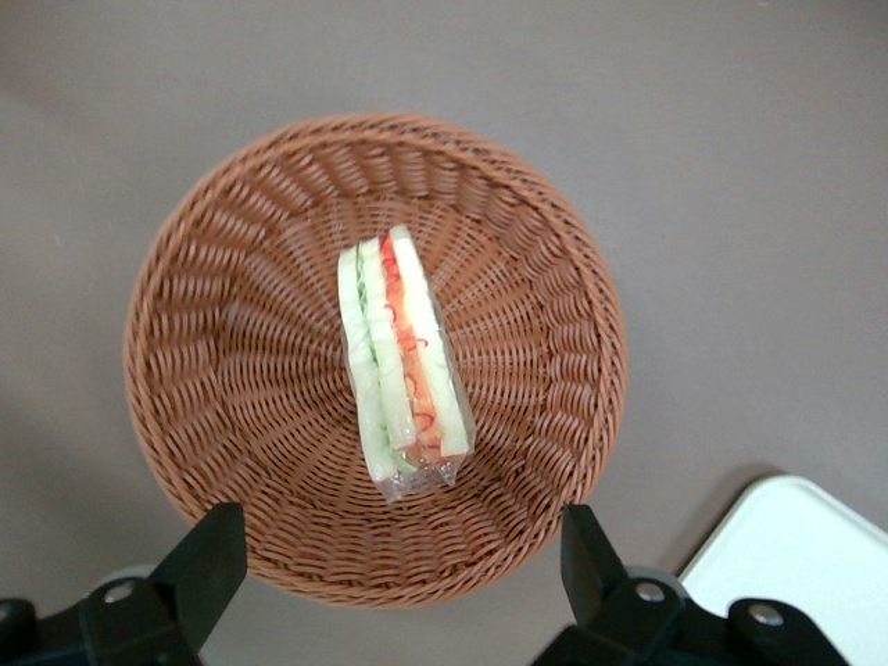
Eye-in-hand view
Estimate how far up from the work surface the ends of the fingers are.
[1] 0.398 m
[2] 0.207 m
2
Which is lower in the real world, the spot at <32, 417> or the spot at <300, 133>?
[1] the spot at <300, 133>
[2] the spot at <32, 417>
2
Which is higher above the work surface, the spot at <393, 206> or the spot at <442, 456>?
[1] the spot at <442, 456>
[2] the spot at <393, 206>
1
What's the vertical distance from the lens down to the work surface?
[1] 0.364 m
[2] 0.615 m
1
